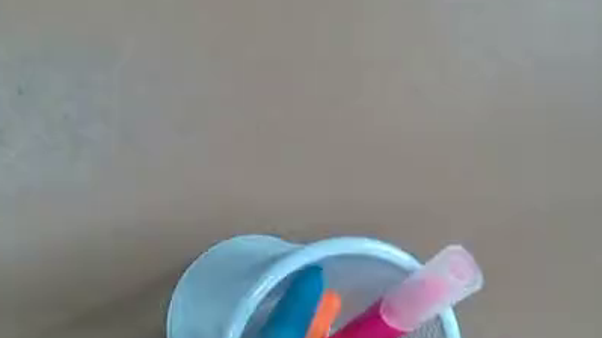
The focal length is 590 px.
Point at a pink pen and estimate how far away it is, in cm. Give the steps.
Position in the image: (450, 275)
Edge pixels: (388, 292), (413, 329)
Apparent size = sqrt((413 - 388)**2 + (329 - 292)**2) = 45 px
Real size ~ 1.5 cm
Distance from the camera = focal length * real size / apparent size = 590 * 1.5 / 45 = 19.7 cm
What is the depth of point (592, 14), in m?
0.36
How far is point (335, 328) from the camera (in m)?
0.23
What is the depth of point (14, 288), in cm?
23.7
